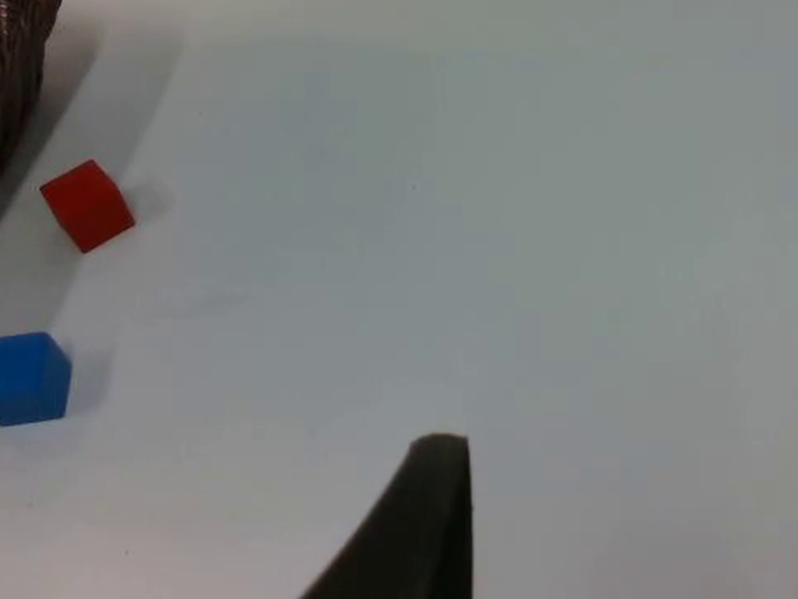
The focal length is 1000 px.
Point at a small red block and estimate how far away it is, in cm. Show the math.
Pixel: (84, 199)
Edge pixels: (69, 172), (108, 238)
Size in the image = √((108 − 69)² + (238 − 172)²) = 77 px
Physical size ≈ 3.8 cm
Distance = focal length × physical size ÷ size in the image = 1000 × 3.8 ÷ 77 = 49.4 cm
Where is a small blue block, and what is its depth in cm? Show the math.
Pixel: (30, 369)
Edge pixels: (29, 334), (29, 422)
Size in the image = 422 − 334 = 88 px
Physical size ≈ 3.8 cm
Distance = focal length × physical size ÷ size in the image = 1000 × 3.8 ÷ 88 = 43.2 cm
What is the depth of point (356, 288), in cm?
48.8
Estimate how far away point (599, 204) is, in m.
0.518
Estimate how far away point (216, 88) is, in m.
0.586
